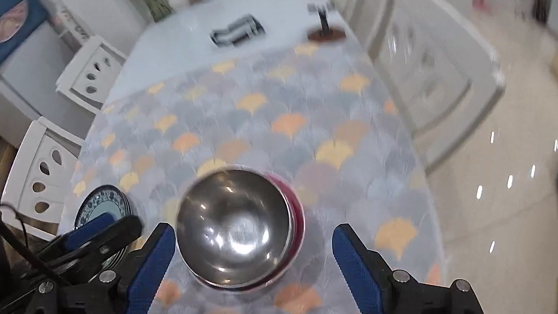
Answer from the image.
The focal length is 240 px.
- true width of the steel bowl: 5 inches
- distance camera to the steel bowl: 9 inches
